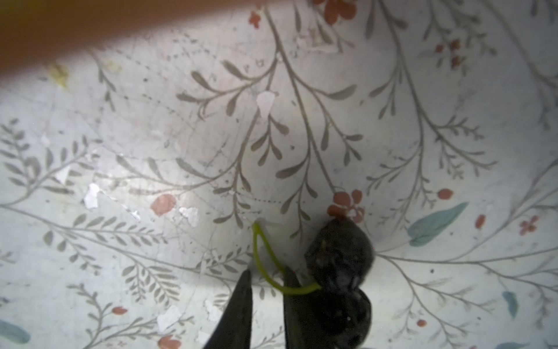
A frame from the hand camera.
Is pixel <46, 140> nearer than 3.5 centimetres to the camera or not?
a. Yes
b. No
b. No
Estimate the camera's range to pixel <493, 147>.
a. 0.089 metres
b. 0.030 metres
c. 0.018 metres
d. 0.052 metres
a. 0.089 metres
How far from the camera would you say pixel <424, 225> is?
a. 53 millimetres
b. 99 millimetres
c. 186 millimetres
b. 99 millimetres
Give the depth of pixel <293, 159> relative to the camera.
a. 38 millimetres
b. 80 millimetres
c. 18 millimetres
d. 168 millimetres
b. 80 millimetres
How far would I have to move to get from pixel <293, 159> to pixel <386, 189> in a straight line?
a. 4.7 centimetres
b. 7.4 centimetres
a. 4.7 centimetres
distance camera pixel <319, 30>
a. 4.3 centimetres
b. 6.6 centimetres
b. 6.6 centimetres
